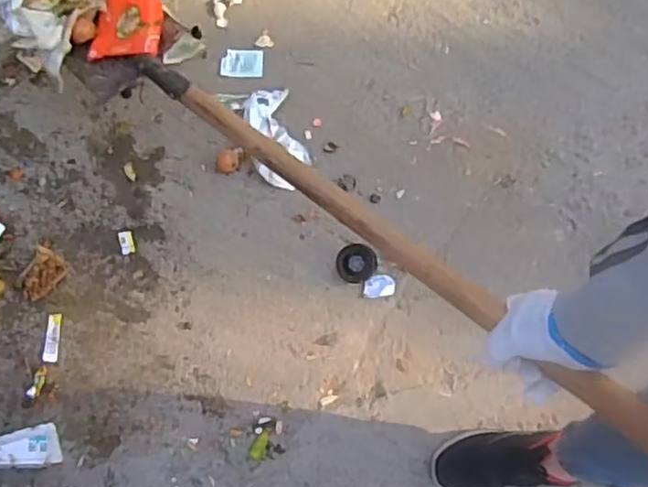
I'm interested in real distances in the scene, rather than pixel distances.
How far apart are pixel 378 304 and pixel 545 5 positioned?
31.65 inches

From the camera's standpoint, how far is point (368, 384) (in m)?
1.199

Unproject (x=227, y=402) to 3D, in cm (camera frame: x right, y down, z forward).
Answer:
(-17.4, 28.2, 114.6)

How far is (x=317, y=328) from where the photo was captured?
1218mm

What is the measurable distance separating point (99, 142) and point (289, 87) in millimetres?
413

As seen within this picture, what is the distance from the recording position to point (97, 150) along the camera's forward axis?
129.6 centimetres

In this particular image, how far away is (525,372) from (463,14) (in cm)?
107.8

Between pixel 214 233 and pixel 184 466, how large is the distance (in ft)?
1.434

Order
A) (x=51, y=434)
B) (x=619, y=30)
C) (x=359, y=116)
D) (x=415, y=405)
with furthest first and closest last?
(x=619, y=30)
(x=359, y=116)
(x=415, y=405)
(x=51, y=434)

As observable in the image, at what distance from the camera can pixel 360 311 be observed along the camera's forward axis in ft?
4.062

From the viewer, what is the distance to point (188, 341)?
1178 mm

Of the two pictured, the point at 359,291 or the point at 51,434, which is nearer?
the point at 51,434

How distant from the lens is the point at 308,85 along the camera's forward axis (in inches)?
56.00

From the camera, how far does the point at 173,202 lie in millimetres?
1279

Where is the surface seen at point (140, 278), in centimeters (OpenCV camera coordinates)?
(-34.8, 6.7, 121.0)

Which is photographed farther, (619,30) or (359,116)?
(619,30)

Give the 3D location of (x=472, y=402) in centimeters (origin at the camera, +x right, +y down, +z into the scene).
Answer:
(25.4, 28.2, 120.7)

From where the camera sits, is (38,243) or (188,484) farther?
(38,243)

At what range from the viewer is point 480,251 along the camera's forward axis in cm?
131.0

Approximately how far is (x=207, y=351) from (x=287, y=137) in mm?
455

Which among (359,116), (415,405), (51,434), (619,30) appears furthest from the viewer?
(619,30)

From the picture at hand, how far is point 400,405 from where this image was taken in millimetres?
1190

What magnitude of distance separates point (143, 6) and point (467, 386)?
0.859m
